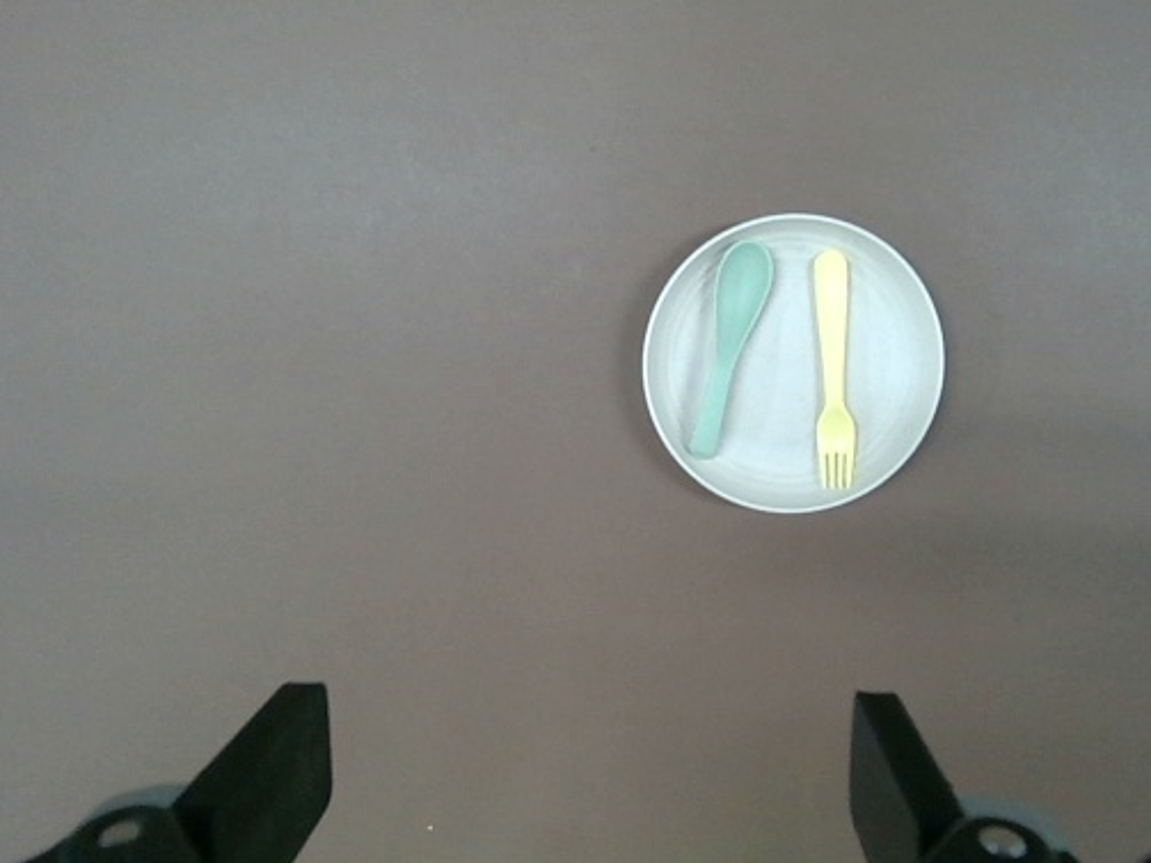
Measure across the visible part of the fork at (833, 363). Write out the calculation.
Physical size ≈ 16.2 cm
Edge pixels: (832, 250), (836, 488)
Size in pixels = √((836 - 832)² + (488 - 250)²) = 238 px
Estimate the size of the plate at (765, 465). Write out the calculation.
Physical size ≈ 20.2 cm
Edge pixels: (644, 362), (943, 362)
Size in pixels = 943 - 644 = 299 px
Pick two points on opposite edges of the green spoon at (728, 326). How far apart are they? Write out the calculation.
Physical size ≈ 14.8 cm
Edge pixels: (688, 451), (756, 242)
Size in pixels = √((756 - 688)² + (451 - 242)²) = 220 px
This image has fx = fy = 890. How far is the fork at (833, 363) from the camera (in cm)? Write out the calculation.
Distance from the camera = focal length · physical size / size in pixels = 890 · 16.2 / 238 = 60.6 cm
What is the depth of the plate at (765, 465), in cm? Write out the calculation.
Distance from the camera = focal length · physical size / size in pixels = 890 · 20.2 / 299 = 60.1 cm
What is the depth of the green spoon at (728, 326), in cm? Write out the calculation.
Distance from the camera = focal length · physical size / size in pixels = 890 · 14.8 / 220 = 59.9 cm
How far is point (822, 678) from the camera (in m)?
0.64
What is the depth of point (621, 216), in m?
0.60
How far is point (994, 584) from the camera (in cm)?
62.7
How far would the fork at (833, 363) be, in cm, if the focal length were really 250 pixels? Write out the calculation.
Distance from the camera = focal length · physical size / size in pixels = 250 · 16.2 / 238 = 17.0 cm
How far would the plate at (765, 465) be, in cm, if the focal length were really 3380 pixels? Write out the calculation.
Distance from the camera = focal length · physical size / size in pixels = 3380 · 20.2 / 299 = 228.3 cm
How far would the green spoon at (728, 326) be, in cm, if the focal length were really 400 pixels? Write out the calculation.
Distance from the camera = focal length · physical size / size in pixels = 400 · 14.8 / 220 = 26.9 cm
